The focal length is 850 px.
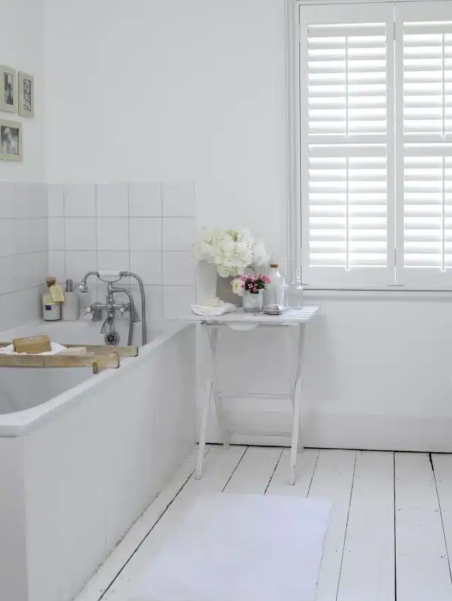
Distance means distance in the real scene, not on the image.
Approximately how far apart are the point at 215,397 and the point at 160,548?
1.16 meters

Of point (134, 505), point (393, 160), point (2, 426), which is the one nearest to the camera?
point (2, 426)

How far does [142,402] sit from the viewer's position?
333cm

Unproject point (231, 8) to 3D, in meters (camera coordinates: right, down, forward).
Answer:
(0.03, -1.36, 3.97)

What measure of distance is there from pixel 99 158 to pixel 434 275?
1.68 meters

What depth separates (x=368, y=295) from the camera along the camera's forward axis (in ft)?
12.9

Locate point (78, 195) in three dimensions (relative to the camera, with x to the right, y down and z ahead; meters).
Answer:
(-0.72, -0.51, 4.17)

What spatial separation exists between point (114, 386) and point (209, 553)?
653mm

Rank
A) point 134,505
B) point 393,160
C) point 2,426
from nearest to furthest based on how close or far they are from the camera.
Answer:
point 2,426 < point 134,505 < point 393,160

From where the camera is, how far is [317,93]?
3927 mm

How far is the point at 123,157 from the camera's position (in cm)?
411

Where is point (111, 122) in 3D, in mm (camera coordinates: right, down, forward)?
(-549, -857, 4110)

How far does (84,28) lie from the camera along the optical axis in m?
4.10

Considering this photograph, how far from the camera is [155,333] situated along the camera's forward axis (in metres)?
4.02

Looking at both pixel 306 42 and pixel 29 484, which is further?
pixel 306 42

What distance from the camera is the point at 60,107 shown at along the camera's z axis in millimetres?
4140

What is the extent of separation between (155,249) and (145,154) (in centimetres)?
46

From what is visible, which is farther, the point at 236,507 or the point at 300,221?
the point at 300,221

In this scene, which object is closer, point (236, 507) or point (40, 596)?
point (40, 596)

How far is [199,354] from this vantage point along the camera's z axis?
4180mm

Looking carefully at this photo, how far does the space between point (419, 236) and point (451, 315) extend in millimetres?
394

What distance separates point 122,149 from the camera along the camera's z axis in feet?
13.5

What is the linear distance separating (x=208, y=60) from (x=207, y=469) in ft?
6.22
